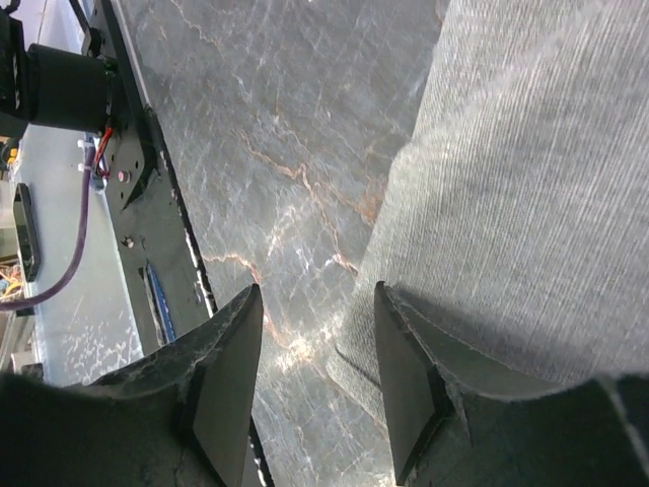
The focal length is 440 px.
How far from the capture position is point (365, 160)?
0.182 metres

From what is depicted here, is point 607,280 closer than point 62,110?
Yes

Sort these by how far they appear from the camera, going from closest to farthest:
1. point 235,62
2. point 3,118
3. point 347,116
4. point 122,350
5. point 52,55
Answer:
1. point 347,116
2. point 235,62
3. point 3,118
4. point 52,55
5. point 122,350

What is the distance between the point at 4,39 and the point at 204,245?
0.207 m

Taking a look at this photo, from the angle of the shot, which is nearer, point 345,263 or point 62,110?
point 345,263

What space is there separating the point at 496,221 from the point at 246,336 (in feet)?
0.244

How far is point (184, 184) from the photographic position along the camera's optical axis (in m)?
0.303

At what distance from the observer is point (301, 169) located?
0.695 ft

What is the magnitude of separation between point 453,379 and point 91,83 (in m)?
0.377

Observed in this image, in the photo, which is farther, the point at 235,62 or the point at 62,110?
the point at 62,110

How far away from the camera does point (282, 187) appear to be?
0.223 meters

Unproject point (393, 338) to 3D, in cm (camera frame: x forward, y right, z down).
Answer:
(10.5, 1.7, 2.3)

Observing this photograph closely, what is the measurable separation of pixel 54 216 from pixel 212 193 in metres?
0.417

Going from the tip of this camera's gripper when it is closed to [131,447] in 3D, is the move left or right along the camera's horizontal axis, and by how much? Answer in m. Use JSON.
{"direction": "left", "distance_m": 0.021}

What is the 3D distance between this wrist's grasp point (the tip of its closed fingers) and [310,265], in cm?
6.0

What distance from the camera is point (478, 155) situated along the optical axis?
123 millimetres

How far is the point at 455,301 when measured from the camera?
133mm

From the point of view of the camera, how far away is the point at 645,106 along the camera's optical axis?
9.7 cm

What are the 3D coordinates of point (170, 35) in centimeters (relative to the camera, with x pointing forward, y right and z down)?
(31.4, -11.1, -15.0)

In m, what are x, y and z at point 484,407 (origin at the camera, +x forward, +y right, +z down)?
(0.047, 0.017, 0.018)

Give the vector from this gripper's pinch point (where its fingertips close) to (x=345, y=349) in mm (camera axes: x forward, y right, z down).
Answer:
(28, 11, 26)

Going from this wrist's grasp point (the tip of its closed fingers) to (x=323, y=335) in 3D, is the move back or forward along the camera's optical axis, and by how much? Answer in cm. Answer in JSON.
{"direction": "forward", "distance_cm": 5.3}

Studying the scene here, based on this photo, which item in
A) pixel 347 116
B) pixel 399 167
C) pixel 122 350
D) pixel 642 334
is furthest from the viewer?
pixel 122 350

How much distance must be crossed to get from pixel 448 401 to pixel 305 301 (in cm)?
15.4

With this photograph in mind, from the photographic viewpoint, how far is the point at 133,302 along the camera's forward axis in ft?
1.187

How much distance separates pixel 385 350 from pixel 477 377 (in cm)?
4.6

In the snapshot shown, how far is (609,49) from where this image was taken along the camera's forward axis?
0.329ft
